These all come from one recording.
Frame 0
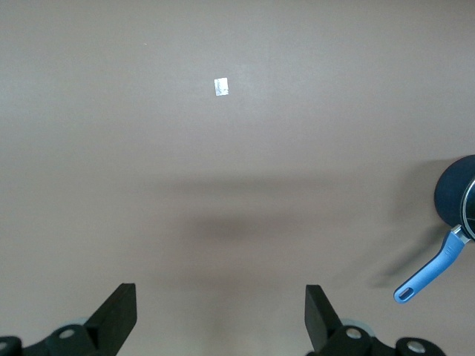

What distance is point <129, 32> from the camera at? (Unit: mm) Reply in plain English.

Its depth is about 523 millimetres.

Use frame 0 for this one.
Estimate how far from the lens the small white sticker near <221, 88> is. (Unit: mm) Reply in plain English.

Around 540 millimetres.

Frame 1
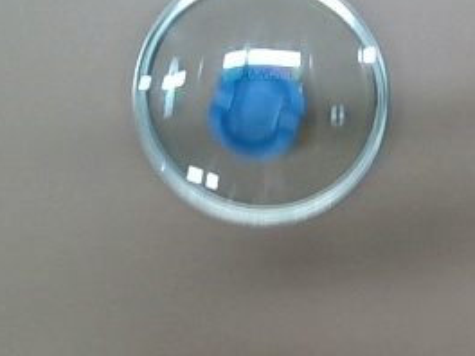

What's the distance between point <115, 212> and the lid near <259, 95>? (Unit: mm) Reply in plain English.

About 146 millimetres, straight-line.

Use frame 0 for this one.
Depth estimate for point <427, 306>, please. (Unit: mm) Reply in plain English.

Estimated at 628 millimetres.

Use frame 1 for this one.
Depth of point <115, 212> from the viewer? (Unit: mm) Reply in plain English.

Roughly 517 millimetres.

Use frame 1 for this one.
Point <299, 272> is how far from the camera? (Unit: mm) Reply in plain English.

Point <299, 272> sits about 512 millimetres away.

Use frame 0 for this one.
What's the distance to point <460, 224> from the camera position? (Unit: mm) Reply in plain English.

The camera is 523 millimetres from point <460, 224>.

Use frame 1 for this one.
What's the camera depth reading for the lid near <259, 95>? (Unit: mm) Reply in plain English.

That's 441 millimetres.

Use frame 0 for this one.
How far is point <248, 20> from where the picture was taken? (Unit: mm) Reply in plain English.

About 515 millimetres from the camera.

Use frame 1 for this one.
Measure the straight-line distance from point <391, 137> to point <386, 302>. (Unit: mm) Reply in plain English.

The distance is about 126 millimetres.

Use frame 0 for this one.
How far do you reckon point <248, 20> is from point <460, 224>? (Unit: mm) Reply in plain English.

Around 536 millimetres, point to point.

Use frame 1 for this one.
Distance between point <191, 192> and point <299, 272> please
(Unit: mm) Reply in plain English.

They're about 96 millimetres apart.

